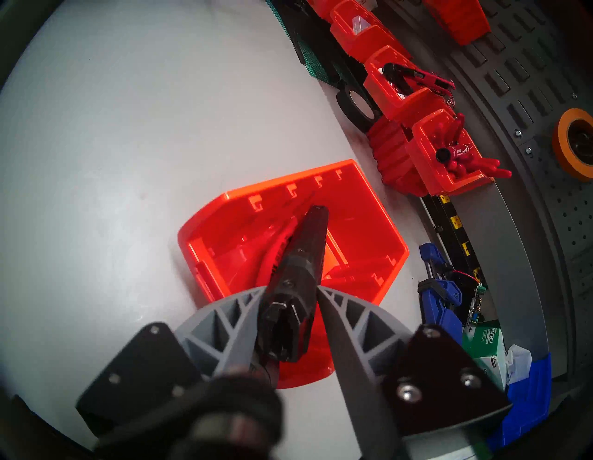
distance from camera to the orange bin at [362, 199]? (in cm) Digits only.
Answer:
20.2
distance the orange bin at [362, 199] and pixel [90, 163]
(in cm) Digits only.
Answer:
21.8
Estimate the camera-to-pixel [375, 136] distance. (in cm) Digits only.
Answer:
44.3
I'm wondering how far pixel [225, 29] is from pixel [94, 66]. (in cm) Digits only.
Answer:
24.7
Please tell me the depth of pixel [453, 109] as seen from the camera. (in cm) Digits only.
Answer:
36.0
